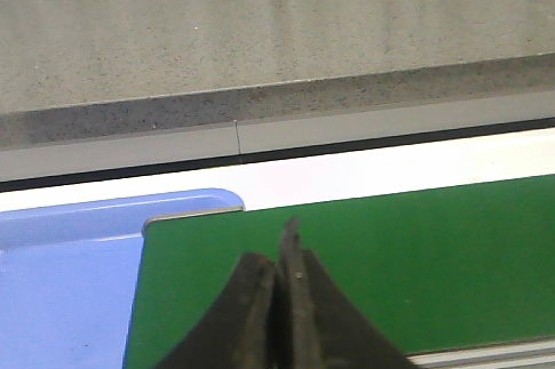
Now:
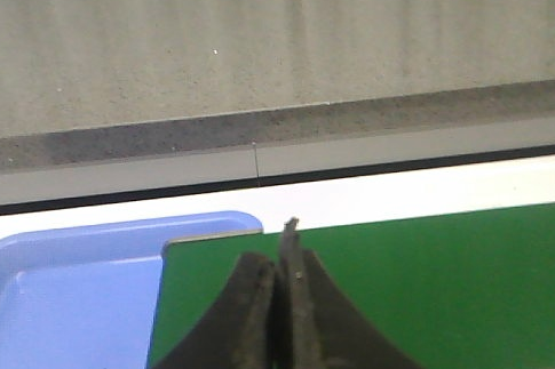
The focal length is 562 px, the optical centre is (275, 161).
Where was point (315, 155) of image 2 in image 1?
[296, 133]
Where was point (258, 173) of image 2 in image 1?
[239, 150]
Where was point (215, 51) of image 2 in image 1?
[196, 28]
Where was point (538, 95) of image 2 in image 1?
[518, 71]
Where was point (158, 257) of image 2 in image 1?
[138, 235]
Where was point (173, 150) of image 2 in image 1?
[153, 127]
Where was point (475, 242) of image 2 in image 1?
[452, 217]
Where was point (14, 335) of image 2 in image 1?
out of view
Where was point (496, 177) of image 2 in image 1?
[475, 153]
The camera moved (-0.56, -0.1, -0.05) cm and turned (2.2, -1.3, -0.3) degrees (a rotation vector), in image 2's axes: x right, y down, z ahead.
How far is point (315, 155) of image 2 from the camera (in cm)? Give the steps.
Same point in image 1: (296, 133)
Lens distortion: small
With the camera's turn undone = (296, 133) rotated by (-2.2, 1.3, 0.3) degrees = (309, 155)
Parallax in x = 309 - 315 = -6 px, too small to triangulate
Depth by eye: about 60.6 cm
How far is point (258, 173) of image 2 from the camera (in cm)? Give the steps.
Same point in image 1: (239, 150)
Lens distortion: small
With the camera's turn undone = (239, 150) rotated by (-2.2, 1.3, 0.3) degrees = (252, 171)
Parallax in x = 252 - 258 = -6 px, too small to triangulate
Depth by eye: about 61.3 cm
